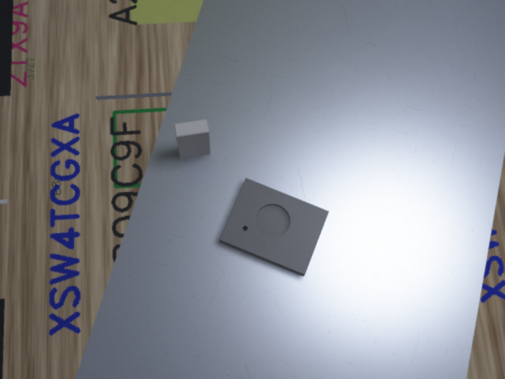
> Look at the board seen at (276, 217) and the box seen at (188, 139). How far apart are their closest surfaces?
4.3 centimetres
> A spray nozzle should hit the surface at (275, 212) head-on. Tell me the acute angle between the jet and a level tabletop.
90°
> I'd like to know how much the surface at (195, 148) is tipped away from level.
90°
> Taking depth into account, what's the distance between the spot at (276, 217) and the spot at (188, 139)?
11.2 centimetres
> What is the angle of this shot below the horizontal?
74°
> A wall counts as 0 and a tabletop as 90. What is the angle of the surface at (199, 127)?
90°
